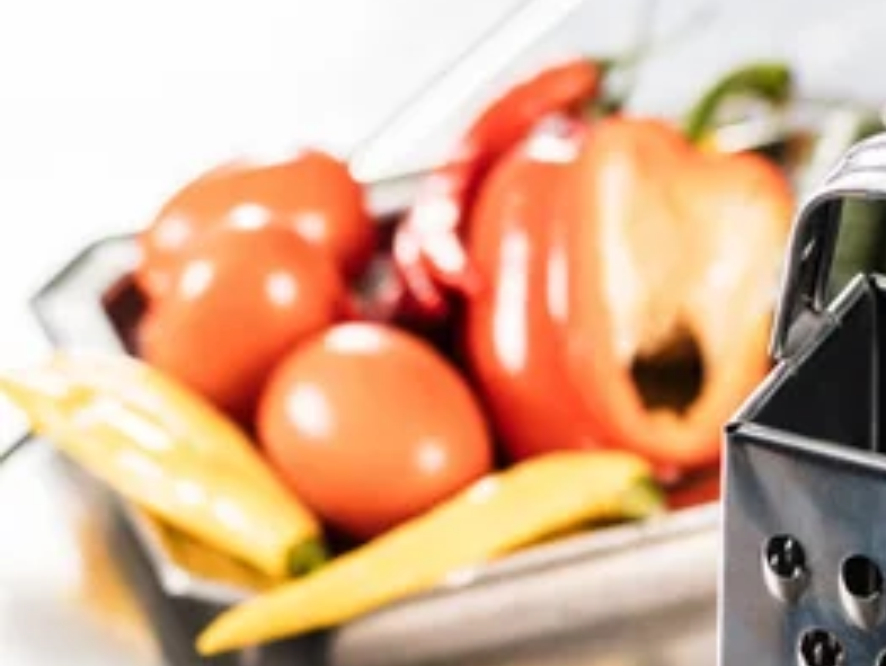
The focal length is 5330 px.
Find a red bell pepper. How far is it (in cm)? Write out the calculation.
Position in the image: (623, 289)
Endpoints: (583, 447), (664, 123)
Span in the image = √((664 − 583)² + (447 − 123)²) = 334 px
Real span ≈ 8.4 cm
Depth = focal length × real span / span in the image = 5330 × 8.4 / 334 = 134.0 cm
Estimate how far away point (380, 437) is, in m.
1.300
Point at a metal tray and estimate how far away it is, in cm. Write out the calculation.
Position in the image: (414, 623)
Endpoints: (35, 312), (705, 603)
Span in the image = √((705 − 35)² + (603 − 312)²) = 730 px
Real span ≈ 17.6 cm
Depth = focal length × real span / span in the image = 5330 × 17.6 / 730 = 128.5 cm
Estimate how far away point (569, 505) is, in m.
1.291
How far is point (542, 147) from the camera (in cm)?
138.4
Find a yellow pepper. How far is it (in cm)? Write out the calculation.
Position in the image: (444, 545)
Endpoints: (197, 644), (644, 464)
Span in the image = √((644 − 197)² + (644 − 464)²) = 482 px
Real span ≈ 11.6 cm
Depth = focal length × real span / span in the image = 5330 × 11.6 / 482 = 128.3 cm
